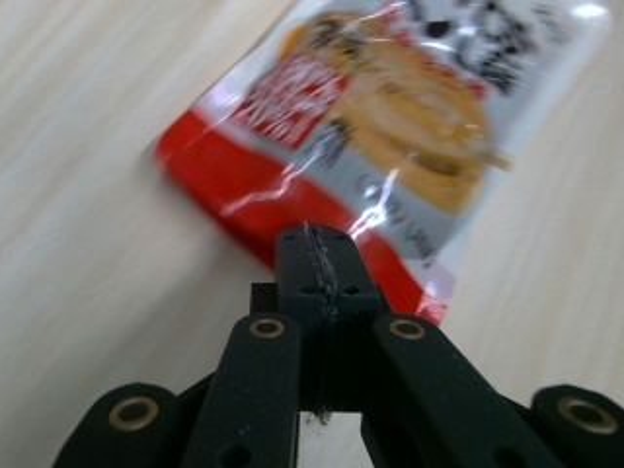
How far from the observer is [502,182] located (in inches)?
6.14

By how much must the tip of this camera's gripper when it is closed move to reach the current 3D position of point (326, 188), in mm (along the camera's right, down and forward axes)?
(5, -21, 7)

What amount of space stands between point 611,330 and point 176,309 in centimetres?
15.0

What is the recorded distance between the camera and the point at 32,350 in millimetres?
99

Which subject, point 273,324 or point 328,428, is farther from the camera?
point 328,428

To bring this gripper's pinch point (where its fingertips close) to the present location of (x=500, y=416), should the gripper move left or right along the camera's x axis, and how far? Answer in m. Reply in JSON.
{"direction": "right", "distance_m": 0.023}

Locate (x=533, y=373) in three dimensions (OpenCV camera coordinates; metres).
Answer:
(0.072, 0.046, 0.145)

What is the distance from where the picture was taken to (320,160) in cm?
12.3

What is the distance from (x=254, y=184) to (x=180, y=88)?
0.039 metres

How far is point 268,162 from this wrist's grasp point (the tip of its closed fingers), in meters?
0.031

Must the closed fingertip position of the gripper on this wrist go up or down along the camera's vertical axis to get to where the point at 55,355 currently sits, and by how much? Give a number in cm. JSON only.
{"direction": "down", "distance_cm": 2.3}

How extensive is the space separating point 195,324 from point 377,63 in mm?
98

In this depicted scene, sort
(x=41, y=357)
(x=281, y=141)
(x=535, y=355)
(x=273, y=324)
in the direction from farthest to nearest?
(x=535, y=355) → (x=281, y=141) → (x=41, y=357) → (x=273, y=324)

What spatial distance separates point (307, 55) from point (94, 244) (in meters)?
0.085

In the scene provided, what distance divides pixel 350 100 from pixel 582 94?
0.109 meters

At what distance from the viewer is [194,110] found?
122 mm

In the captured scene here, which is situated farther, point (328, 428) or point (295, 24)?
point (295, 24)

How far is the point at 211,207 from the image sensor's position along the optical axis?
0.117m

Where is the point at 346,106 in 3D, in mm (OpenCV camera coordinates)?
(10, -39, 129)

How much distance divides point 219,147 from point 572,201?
0.433 ft

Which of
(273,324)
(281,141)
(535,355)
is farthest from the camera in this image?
(535,355)

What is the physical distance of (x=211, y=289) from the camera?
117 mm

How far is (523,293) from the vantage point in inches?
5.92

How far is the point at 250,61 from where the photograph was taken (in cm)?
13.1

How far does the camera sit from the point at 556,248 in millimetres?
159

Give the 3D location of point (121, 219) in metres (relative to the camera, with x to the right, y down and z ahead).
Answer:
(-0.053, -0.004, 0.113)
